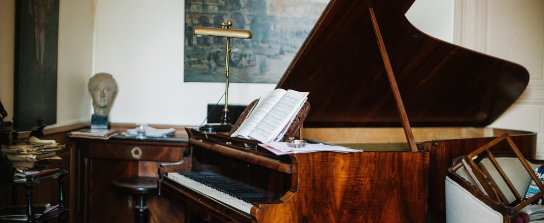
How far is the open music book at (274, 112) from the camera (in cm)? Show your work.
Opposite edges: (230, 136), (308, 92)
Physical size ≈ 46.1 cm
Apparent size = √((308 − 230)² + (136 − 92)²) = 90 px
Focal length ≈ 470 px
Distance from the camera = focal length × physical size / apparent size = 470 × 46.1 / 90 = 240.7 cm
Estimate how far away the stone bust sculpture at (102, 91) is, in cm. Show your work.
Opposite edges: (102, 72), (102, 114)
Physical size ≈ 37.9 cm
Apparent size = 114 − 72 = 42 px
Distance from the camera = focal length × physical size / apparent size = 470 × 37.9 / 42 = 424.1 cm
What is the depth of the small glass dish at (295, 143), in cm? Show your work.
Opposite edges: (286, 140), (305, 145)
Physical size ≈ 8.9 cm
Apparent size = √((305 − 286)² + (145 − 140)²) = 20 px
Distance from the camera = focal length × physical size / apparent size = 470 × 8.9 / 20 = 209.2 cm
